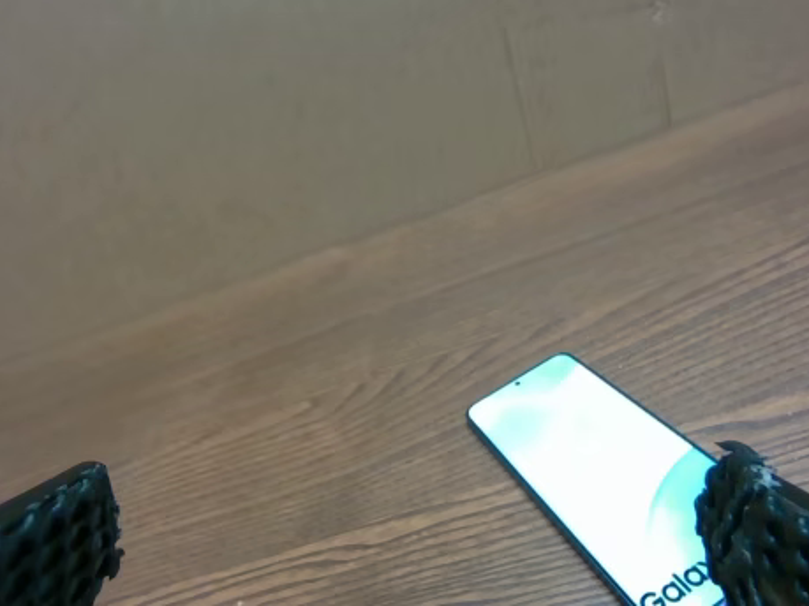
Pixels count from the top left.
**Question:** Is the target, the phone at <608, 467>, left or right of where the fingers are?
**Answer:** right

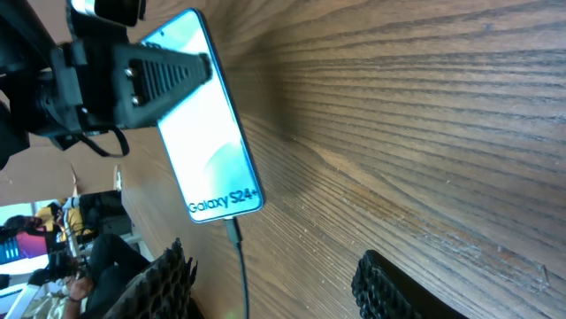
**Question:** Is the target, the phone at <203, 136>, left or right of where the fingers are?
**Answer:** left

